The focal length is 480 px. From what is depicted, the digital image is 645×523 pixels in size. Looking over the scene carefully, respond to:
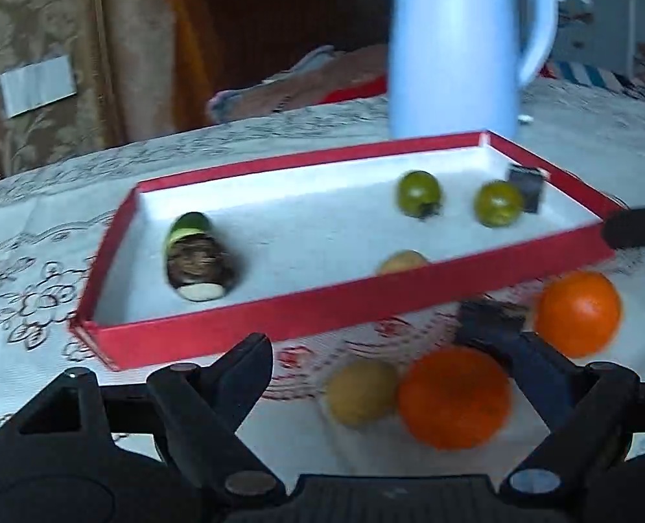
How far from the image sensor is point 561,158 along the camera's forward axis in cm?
44.4

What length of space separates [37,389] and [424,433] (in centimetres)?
19.9

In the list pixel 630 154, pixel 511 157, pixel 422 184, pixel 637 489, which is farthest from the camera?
pixel 630 154

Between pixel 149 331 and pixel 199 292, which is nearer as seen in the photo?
pixel 149 331

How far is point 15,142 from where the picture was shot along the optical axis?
82.2 cm

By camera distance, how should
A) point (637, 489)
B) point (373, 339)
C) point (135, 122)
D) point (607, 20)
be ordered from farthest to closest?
1. point (607, 20)
2. point (135, 122)
3. point (373, 339)
4. point (637, 489)

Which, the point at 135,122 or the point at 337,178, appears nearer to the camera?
the point at 337,178

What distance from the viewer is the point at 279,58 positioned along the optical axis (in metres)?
1.468

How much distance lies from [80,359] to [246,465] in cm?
21.8

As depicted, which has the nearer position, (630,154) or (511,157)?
(511,157)

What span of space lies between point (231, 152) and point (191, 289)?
306mm

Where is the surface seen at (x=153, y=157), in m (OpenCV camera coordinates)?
(-0.211, -0.123, 0.565)

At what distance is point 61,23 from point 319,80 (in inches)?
29.01

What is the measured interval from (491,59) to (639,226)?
0.332 metres

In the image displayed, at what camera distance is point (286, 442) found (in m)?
0.193

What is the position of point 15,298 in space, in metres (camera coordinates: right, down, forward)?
(-0.228, 0.031, 0.306)

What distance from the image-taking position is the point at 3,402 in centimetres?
21.6

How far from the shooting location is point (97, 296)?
257 millimetres

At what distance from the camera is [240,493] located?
0.205 feet

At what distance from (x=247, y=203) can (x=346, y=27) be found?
176.6cm

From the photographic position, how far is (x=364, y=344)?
0.242m

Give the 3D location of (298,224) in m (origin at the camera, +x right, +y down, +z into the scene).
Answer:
(-0.018, -0.027, 0.359)

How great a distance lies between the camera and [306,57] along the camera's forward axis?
157.1 centimetres
